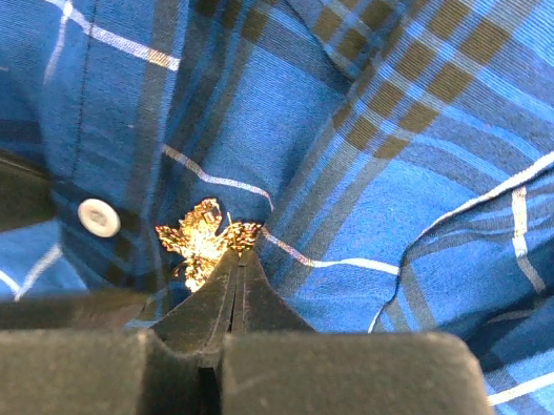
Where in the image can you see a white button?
(100, 215)

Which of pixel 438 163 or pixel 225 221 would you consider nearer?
pixel 438 163

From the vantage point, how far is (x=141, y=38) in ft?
0.327

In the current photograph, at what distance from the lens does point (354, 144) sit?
115 millimetres

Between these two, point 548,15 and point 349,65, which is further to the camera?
point 349,65

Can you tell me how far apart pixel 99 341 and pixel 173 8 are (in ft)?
0.275

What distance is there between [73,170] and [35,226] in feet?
0.119

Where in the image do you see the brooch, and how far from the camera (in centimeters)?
(199, 243), 14.4 centimeters

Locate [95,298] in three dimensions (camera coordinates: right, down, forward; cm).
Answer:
(-4.7, 2.4, 10.5)

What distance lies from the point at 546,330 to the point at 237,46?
130mm

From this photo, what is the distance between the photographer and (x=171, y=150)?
133 millimetres

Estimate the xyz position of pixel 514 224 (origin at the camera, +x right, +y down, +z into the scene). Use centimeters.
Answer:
(7.6, 0.5, 13.4)

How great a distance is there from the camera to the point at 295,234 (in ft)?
0.431

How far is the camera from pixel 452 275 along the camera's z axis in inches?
5.72

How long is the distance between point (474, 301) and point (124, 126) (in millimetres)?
129

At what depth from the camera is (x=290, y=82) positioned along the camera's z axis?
11.9 cm

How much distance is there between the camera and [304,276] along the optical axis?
138mm

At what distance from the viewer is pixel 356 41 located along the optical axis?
0.113 meters
